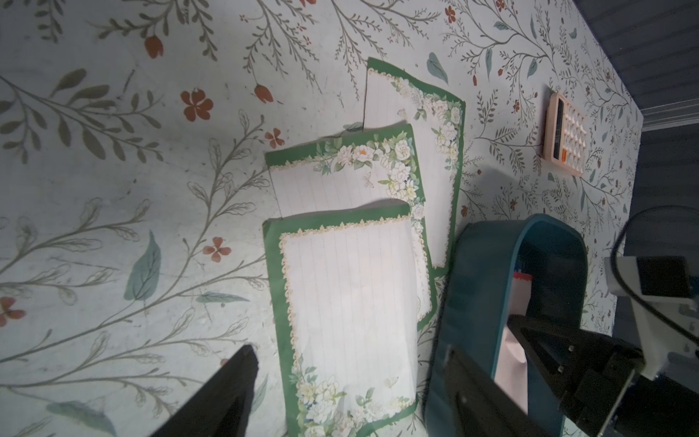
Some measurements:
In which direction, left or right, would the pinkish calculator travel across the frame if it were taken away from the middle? right
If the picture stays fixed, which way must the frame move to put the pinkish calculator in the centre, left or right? right
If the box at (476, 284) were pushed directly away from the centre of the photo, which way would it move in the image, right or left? right
